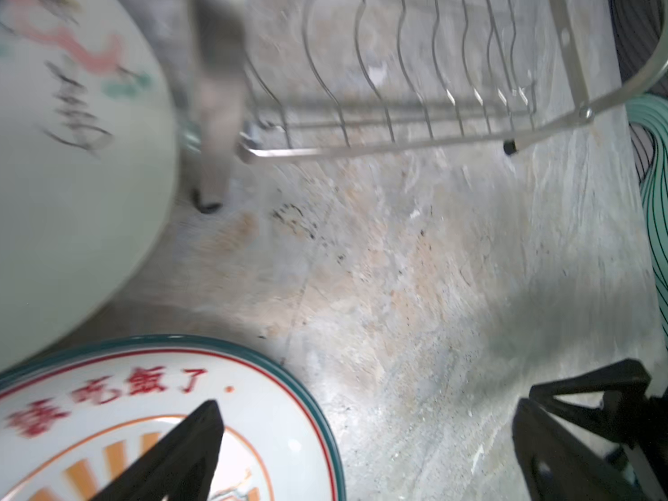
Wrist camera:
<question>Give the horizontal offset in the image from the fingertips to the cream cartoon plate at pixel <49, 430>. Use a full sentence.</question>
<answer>Seen from the wrist camera, the cream cartoon plate at pixel <49, 430> is offset from the fingertips by 13.6 centimetres to the left.</answer>
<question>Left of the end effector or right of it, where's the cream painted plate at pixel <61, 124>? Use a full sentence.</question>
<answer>Relative to the end effector, the cream painted plate at pixel <61, 124> falls on the left.</answer>
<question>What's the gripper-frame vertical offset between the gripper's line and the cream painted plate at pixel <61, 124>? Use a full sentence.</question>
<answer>According to the wrist camera, the cream painted plate at pixel <61, 124> sits relative to the claw's center line at 7.0 centimetres up.</answer>
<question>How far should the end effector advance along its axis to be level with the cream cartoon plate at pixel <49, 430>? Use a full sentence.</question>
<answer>The along-axis distance from the fingertips to the cream cartoon plate at pixel <49, 430> works out to 2.2 centimetres.</answer>
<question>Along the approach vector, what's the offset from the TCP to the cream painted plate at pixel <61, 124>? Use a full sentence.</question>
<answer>In the pointing direction, the distance still to close between the jaws and the cream painted plate at pixel <61, 124> is 8.7 centimetres.</answer>
